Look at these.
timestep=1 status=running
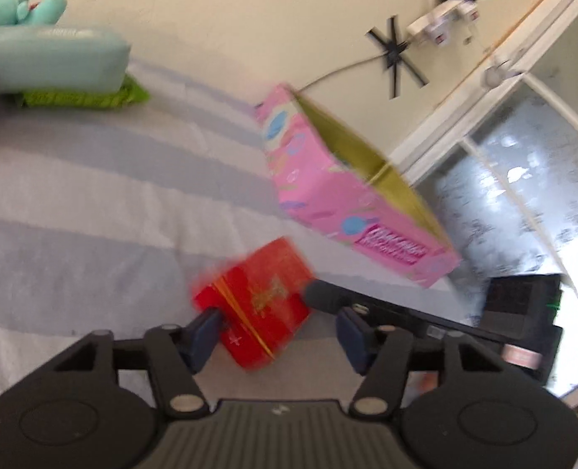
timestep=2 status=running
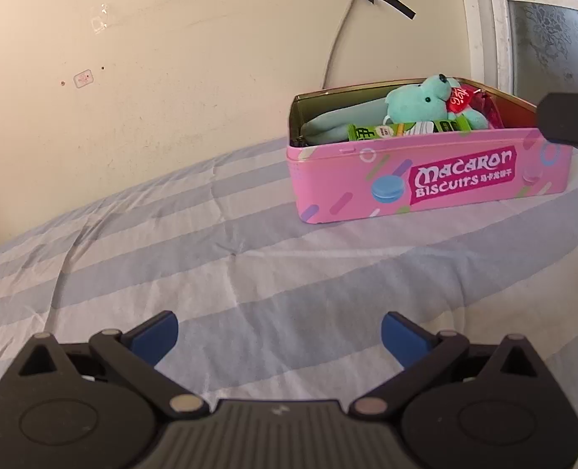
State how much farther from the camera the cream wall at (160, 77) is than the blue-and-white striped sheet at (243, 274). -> 17.6 cm.
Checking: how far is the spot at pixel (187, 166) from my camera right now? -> 49.1 cm.
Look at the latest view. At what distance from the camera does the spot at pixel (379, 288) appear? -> 19.8 cm.
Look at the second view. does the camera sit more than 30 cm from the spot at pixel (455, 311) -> No.
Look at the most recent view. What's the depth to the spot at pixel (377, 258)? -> 22.1 cm.
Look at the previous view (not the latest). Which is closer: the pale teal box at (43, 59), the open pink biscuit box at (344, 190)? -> The pale teal box.
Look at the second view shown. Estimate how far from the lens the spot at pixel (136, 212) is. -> 38.4 cm.
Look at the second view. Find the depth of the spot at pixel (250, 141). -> 51.1 cm.
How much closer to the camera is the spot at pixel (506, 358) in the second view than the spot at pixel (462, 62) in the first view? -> 52.8 cm.
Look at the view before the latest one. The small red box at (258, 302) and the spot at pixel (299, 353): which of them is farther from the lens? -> The spot at pixel (299, 353).
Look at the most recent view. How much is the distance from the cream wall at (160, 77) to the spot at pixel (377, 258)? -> 42.0 cm.
